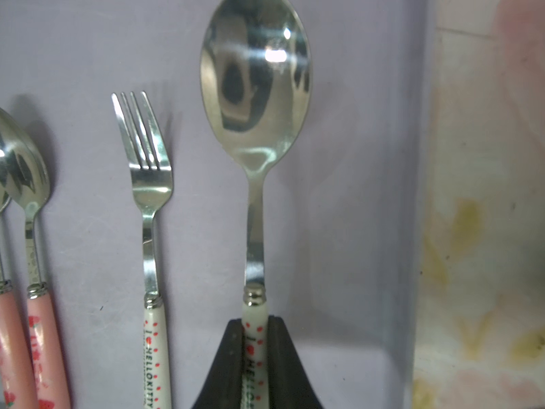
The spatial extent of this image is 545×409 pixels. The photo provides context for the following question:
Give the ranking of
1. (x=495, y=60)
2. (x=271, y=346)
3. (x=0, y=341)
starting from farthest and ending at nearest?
(x=0, y=341)
(x=495, y=60)
(x=271, y=346)

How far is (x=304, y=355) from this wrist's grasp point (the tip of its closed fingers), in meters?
0.043

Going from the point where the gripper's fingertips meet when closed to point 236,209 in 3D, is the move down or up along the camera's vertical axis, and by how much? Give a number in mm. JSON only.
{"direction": "up", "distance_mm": 47}

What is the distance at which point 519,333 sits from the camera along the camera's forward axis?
11.4 centimetres

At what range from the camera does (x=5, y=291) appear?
0.412 ft

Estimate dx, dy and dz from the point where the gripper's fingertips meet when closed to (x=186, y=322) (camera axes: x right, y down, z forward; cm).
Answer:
(-4.0, 1.2, 2.9)

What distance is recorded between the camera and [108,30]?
108mm

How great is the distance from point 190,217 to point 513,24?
0.159m

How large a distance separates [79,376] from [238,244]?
0.133m

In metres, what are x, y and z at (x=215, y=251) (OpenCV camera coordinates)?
(-0.031, 0.023, 0.119)

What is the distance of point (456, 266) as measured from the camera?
0.369ft

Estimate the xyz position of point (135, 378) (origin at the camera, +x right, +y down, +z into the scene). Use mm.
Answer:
(-82, 96, 131)

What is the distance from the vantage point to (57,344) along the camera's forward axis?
12.9cm

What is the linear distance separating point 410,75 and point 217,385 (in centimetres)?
12.9

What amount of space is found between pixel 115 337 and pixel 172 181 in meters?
0.094

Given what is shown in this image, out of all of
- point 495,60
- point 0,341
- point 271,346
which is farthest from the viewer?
point 0,341

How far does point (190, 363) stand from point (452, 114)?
0.568 ft

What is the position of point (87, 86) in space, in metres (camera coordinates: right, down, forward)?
(-0.099, -0.059, 0.113)

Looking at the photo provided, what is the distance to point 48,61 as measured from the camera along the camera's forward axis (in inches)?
4.43

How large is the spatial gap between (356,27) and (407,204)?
0.248ft

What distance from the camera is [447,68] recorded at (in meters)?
0.103

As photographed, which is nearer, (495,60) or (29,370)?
(495,60)

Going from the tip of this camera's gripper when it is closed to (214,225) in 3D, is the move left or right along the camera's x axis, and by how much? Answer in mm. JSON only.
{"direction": "left", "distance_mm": 23}

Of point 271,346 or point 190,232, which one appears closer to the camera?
point 271,346

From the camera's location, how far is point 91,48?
4.34 inches

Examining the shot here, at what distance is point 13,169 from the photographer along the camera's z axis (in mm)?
110

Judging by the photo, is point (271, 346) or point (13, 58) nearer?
point (271, 346)
